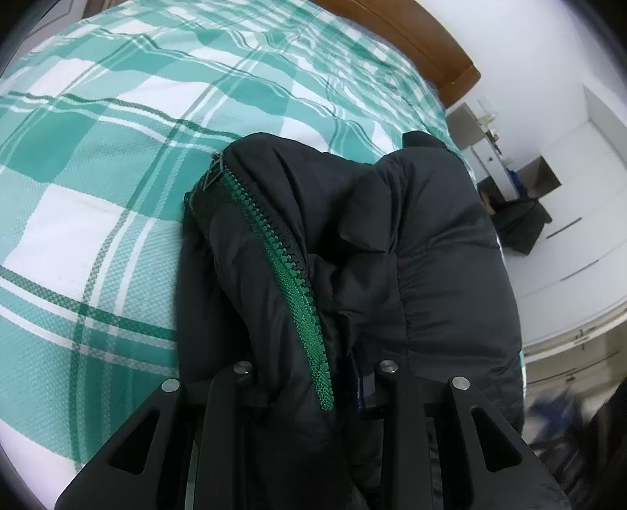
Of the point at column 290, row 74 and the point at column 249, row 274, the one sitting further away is the point at column 290, row 74.
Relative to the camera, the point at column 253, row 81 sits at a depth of 26 cm.
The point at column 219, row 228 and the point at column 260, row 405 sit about 9 cm from each other.
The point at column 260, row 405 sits 7 cm from the camera.
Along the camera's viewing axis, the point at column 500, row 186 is 164 cm out.
